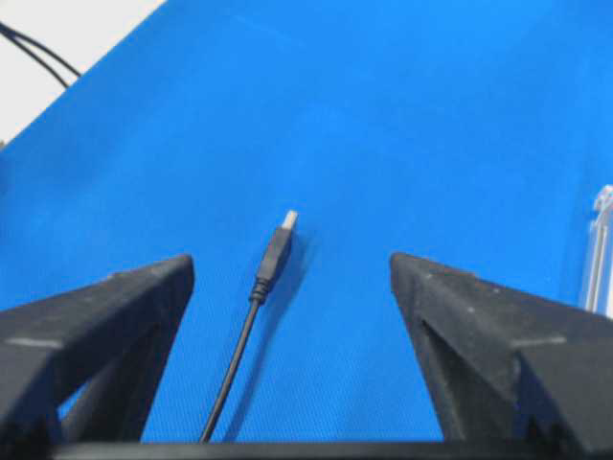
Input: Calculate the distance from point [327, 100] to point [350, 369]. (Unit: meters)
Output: 0.150 meters
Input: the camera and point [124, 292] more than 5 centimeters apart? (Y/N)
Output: Y
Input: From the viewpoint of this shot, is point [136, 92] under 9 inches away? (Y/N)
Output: N
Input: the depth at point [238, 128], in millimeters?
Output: 316 millimeters
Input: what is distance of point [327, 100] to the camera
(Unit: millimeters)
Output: 332 millimeters
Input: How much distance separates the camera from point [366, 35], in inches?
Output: 14.2 inches
